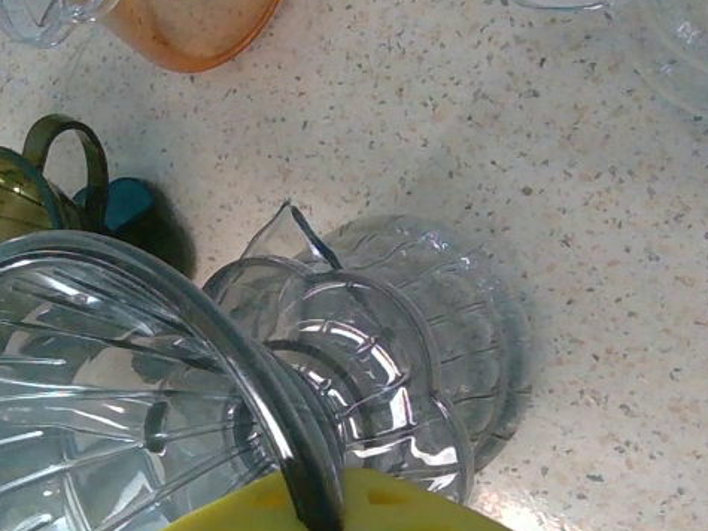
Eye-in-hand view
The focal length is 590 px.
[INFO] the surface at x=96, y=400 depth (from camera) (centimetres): 13.8
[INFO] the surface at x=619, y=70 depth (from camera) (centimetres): 21.4
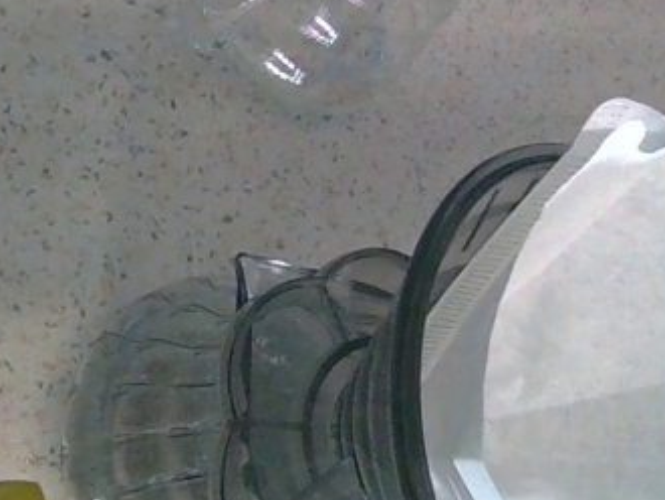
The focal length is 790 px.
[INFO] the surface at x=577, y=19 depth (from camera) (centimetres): 47.5
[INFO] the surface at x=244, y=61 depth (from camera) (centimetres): 32.2
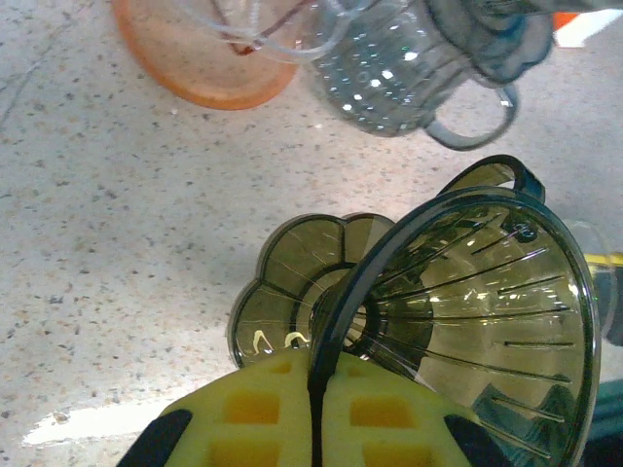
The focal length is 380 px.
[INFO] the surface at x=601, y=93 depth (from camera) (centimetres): 41.6
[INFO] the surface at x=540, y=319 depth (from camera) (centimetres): 13.0
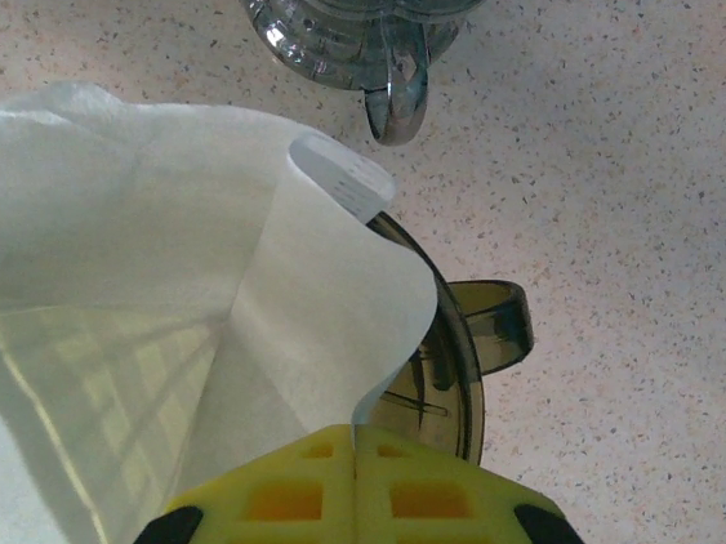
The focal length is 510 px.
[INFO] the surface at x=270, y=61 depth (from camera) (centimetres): 24.5
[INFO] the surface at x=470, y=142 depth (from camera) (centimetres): 26.5
